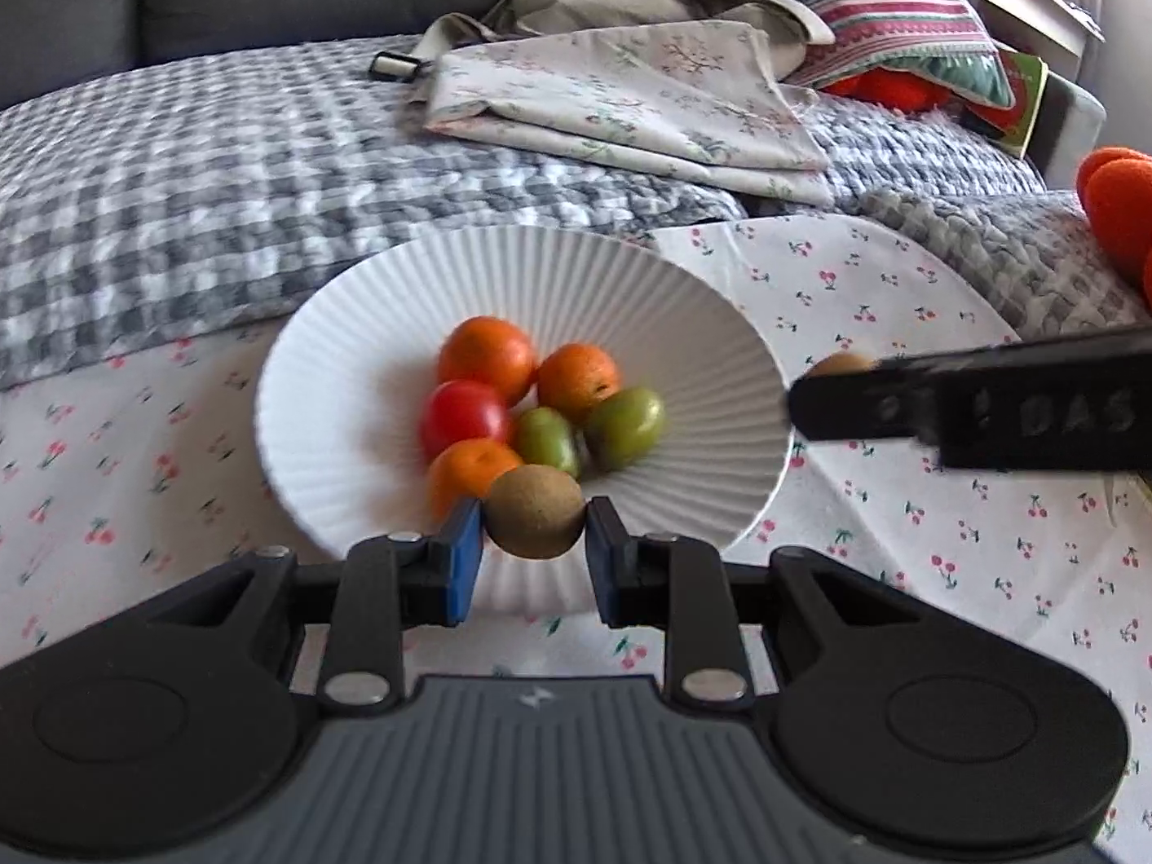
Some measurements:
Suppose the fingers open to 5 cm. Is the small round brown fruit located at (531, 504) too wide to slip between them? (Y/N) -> N
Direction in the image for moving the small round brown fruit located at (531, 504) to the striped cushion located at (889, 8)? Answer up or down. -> up
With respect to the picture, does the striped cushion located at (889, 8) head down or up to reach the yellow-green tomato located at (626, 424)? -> down
